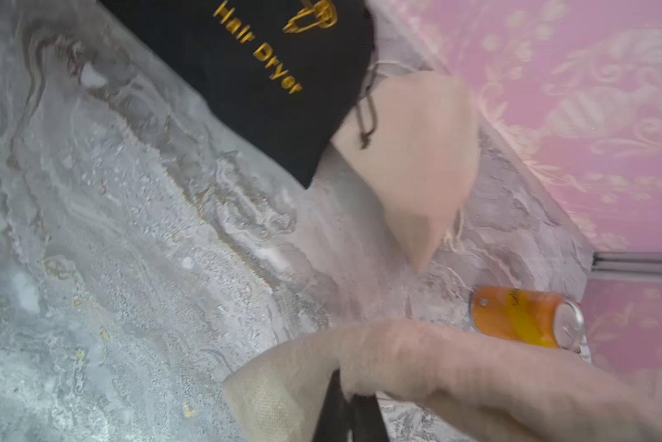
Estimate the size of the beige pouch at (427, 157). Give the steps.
Real size ≈ 16.5 cm
Opposite edges: (379, 84), (460, 207)
Size in the image = √((460 − 379)² + (207 − 84)²) = 147 px
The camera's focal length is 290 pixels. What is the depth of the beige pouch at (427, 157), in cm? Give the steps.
Depth = focal length × real size ÷ size in the image = 290 × 16.5 ÷ 147 = 32.6 cm
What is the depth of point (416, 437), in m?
0.360
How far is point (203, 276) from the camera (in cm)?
27.9
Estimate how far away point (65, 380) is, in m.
0.233
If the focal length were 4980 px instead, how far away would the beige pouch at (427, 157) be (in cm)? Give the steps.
Depth = focal length × real size ÷ size in the image = 4980 × 16.5 ÷ 147 = 559.0 cm
